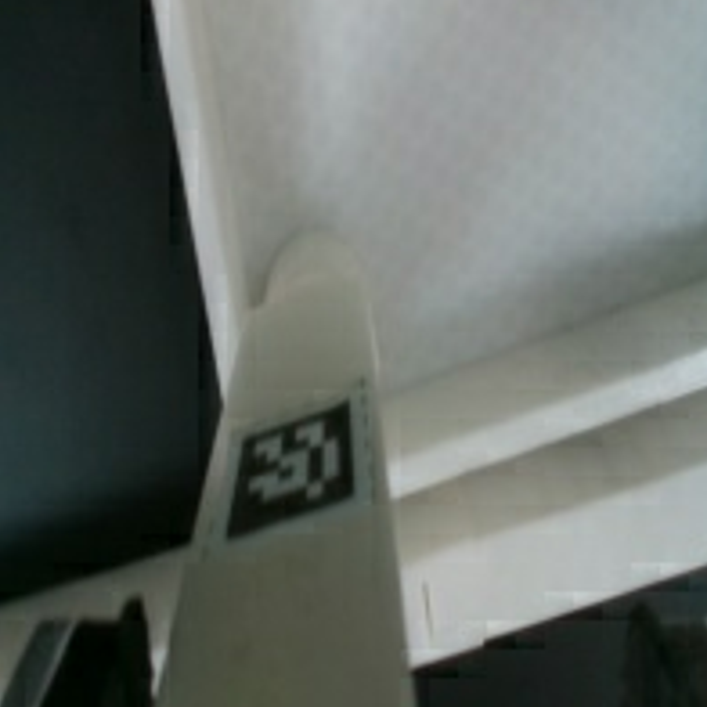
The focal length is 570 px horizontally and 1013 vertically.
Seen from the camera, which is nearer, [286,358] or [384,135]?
[286,358]

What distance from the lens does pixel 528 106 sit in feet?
0.552

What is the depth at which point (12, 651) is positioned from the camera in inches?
7.19

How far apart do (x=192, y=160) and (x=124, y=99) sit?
0.123 feet

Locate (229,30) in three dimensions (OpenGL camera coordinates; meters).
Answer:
(-0.035, 0.051, -0.159)

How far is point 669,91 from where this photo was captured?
170mm

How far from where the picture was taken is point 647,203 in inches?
6.95

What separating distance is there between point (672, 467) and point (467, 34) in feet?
0.301

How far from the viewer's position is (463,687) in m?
0.214

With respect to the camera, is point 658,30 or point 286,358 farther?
point 658,30

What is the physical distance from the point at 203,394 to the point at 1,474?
0.068 m

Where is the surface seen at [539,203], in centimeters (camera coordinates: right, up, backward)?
(5.7, 2.6, -17.4)

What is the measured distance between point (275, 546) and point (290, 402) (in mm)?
24

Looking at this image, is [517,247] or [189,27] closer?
[189,27]

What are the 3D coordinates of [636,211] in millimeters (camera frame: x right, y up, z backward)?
(87, 25, -177)

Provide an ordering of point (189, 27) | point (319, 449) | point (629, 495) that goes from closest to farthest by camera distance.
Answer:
point (319, 449), point (189, 27), point (629, 495)

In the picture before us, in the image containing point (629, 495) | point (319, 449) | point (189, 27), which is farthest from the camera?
point (629, 495)

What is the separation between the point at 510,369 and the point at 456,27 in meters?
0.062

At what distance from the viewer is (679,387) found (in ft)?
0.560

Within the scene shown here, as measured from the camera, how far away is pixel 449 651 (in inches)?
6.81

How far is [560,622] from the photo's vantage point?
21.1 centimetres

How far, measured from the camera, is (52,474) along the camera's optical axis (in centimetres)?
18.6

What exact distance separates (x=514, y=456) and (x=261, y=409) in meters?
0.101
